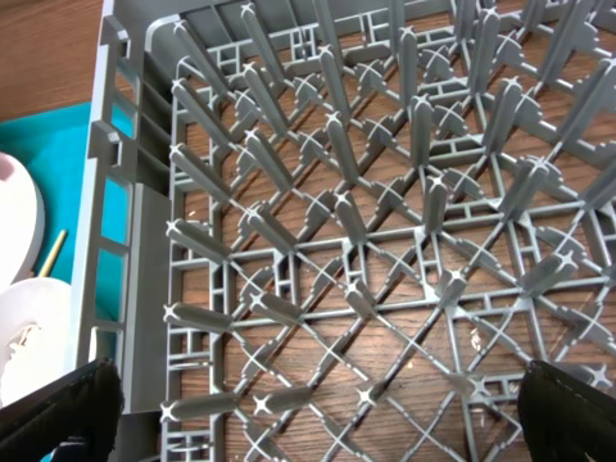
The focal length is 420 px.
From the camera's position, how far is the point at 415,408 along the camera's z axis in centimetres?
27.0

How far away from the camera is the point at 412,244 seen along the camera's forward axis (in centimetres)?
30.0

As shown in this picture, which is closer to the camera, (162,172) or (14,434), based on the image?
(14,434)

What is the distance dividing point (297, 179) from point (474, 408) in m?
0.207

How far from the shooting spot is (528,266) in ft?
0.913

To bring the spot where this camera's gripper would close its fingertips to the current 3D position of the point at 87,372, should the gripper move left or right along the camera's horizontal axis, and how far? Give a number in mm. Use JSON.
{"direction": "left", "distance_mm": 46}

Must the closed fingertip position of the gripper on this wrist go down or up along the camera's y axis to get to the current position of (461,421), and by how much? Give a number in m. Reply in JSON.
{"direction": "down", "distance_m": 0.086}

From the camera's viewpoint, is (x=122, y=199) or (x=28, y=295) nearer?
(x=28, y=295)

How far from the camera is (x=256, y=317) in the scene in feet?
1.035

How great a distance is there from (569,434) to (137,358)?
262mm

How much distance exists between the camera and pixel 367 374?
284mm

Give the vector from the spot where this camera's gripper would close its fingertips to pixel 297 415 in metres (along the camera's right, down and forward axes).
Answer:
(-0.010, 0.093, 0.193)

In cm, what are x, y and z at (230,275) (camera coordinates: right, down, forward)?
(-6.0, 3.4, 32.3)

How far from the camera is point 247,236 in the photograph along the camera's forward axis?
1.073ft

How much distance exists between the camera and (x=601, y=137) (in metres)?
0.293

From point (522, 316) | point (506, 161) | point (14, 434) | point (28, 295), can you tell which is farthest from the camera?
point (28, 295)

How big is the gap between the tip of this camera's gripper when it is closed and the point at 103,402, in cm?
4.6

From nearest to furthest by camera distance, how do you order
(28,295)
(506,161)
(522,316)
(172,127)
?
(522,316)
(506,161)
(28,295)
(172,127)

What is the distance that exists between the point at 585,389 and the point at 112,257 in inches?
14.32

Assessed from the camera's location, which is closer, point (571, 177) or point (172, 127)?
point (571, 177)

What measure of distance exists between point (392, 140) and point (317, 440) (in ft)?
0.729

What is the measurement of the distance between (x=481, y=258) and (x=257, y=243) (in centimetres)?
16.8

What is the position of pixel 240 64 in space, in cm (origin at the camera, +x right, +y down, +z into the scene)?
(-6.2, -15.3, 38.3)

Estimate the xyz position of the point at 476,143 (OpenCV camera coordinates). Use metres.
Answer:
(0.126, -0.066, 0.308)

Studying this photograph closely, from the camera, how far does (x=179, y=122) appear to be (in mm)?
379

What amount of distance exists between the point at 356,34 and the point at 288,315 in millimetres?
264

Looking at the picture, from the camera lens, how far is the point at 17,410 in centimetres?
6.9
